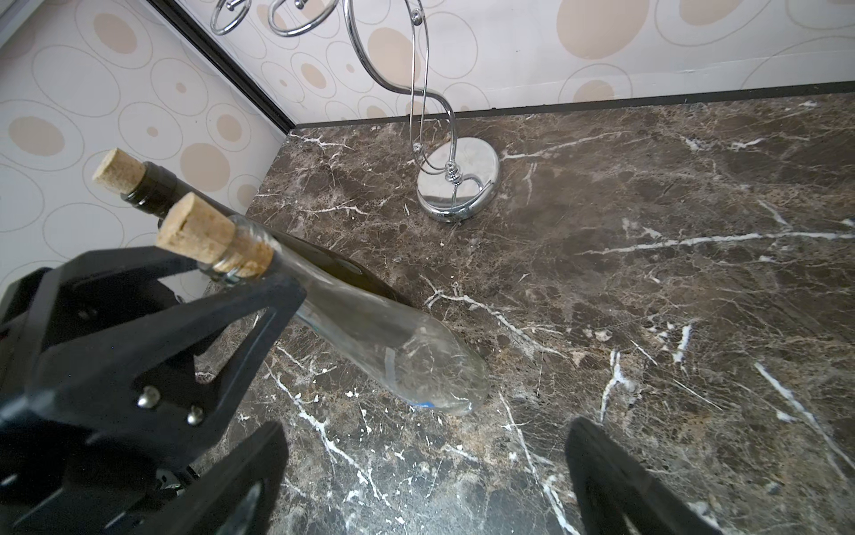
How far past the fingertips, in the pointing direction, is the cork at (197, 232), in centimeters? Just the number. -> 5.9
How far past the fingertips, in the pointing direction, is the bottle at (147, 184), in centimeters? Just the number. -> 11.6
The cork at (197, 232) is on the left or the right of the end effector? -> left
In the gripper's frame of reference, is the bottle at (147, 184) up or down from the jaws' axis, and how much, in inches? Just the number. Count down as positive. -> -1.9
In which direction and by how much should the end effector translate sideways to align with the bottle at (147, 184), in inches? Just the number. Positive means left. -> 6.6
